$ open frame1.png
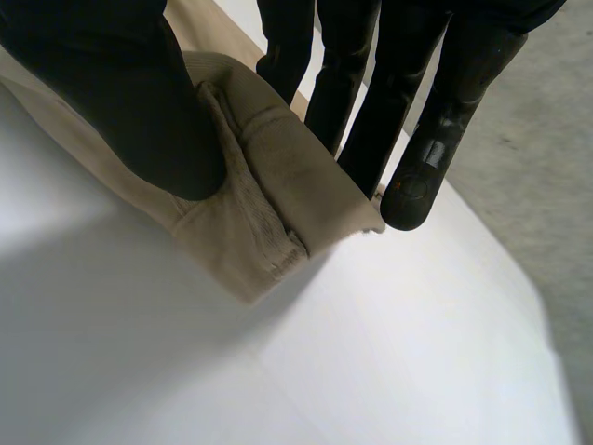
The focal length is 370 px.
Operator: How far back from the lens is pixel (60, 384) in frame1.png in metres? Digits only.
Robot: 0.13
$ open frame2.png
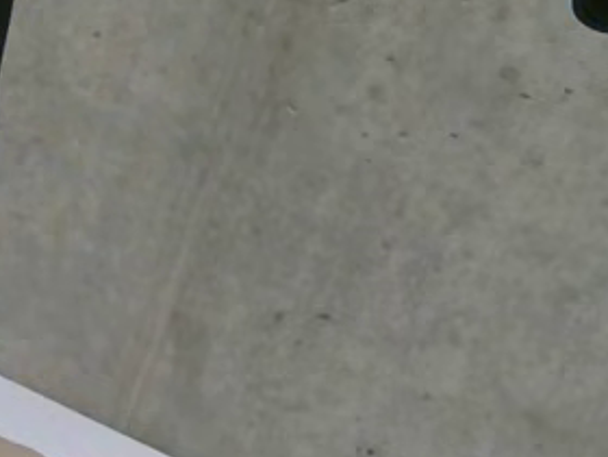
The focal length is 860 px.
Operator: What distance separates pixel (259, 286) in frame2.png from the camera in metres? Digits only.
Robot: 0.72
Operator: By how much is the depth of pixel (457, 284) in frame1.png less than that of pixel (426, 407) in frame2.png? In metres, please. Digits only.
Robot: 0.28
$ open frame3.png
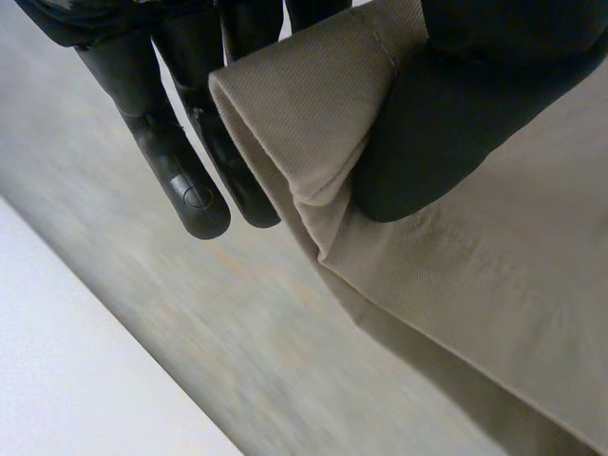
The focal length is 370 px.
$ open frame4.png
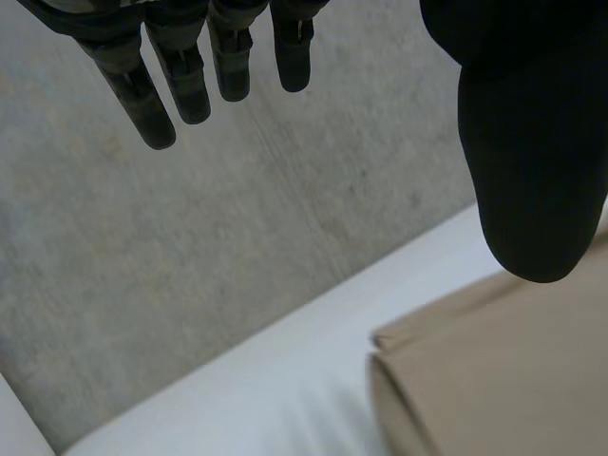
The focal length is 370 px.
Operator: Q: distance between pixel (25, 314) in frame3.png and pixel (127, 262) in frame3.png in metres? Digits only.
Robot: 0.19
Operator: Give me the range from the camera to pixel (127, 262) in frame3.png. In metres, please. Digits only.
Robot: 0.70
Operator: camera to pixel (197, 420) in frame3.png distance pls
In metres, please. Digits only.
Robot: 0.61
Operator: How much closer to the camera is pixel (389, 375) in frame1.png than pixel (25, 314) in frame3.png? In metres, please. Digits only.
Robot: 0.41
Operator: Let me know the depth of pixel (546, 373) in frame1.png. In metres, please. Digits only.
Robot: 0.43
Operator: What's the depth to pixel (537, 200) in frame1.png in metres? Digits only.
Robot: 0.58
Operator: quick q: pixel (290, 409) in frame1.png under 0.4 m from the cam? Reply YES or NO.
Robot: YES
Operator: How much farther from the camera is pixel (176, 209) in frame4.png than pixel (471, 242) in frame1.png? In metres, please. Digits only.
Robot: 0.12
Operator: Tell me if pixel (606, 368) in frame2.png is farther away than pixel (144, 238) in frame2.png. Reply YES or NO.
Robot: NO
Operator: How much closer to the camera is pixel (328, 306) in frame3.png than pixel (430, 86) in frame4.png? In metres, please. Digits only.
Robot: 0.17
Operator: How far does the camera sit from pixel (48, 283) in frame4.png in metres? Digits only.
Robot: 0.60
